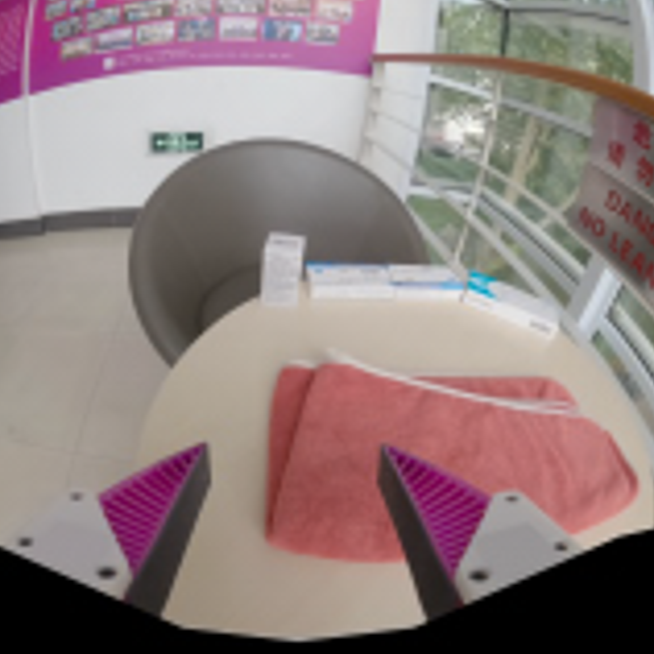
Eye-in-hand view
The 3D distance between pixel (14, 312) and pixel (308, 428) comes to 1.9 m.
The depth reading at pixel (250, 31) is 1.5 m.
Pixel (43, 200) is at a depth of 1.8 m.
